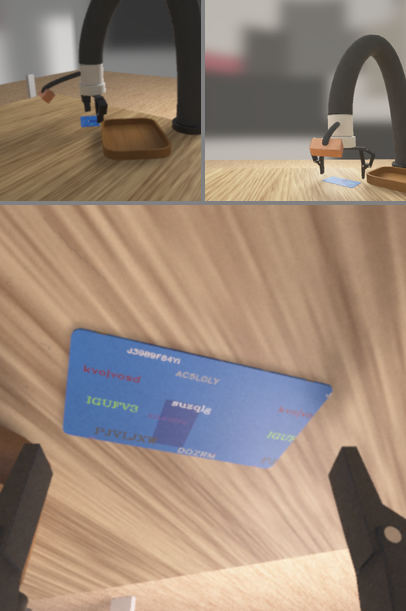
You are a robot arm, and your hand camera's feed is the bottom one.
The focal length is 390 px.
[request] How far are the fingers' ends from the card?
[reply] That's about 2.3 cm.
